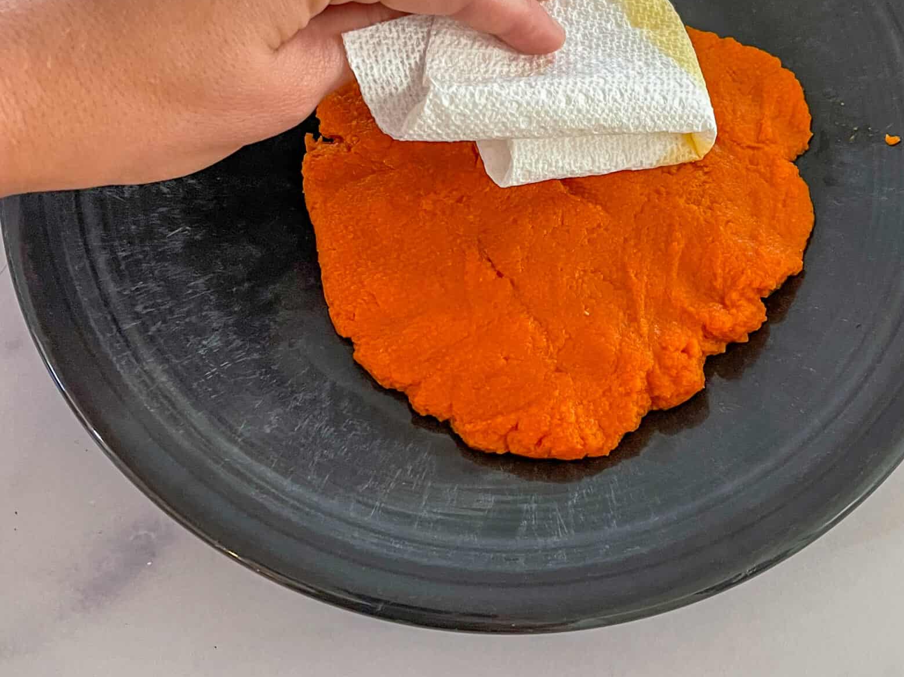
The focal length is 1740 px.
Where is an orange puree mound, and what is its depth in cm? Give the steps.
Position in the image: (558, 266)
Endpoints: (331, 307), (812, 218)
Size in the image = √((812 − 331)² + (307 − 218)²) = 489 px
Actual size ≈ 12.9 cm
Depth = focal length × actual size / size in the image = 1740 × 12.9 / 489 = 45.9 cm
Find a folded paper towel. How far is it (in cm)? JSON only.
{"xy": [599, 17], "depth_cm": 46.2}
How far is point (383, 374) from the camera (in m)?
0.45
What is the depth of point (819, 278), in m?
0.46
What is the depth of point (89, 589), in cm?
45.5
